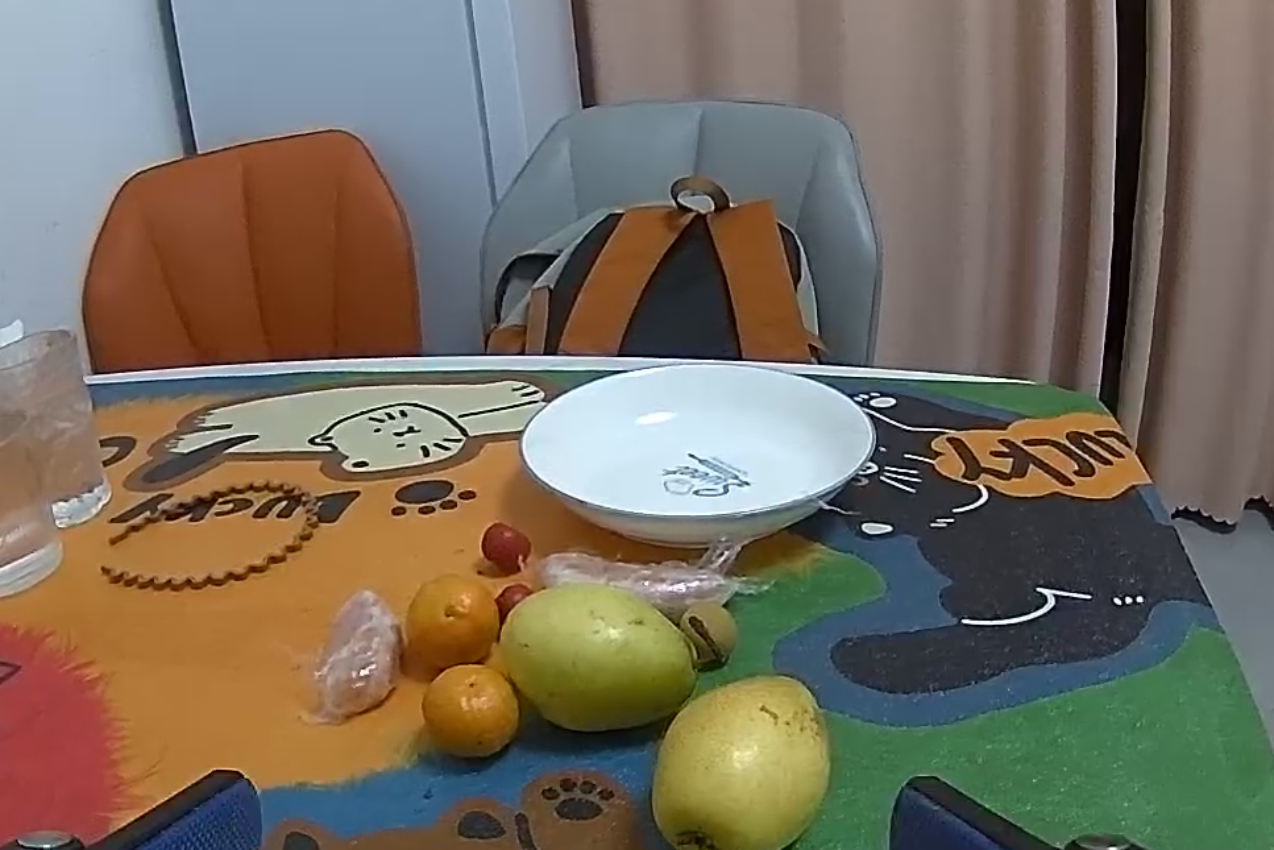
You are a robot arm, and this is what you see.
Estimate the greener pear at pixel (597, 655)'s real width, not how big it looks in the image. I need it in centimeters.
8.2 cm.

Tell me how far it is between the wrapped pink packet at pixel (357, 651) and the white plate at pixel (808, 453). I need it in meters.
0.300 m.

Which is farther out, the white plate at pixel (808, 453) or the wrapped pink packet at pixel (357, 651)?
The white plate.

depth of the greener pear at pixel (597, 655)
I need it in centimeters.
39.0 cm.

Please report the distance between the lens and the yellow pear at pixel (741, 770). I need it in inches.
12.7 in.

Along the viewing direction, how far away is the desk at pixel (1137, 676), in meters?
0.405 m.

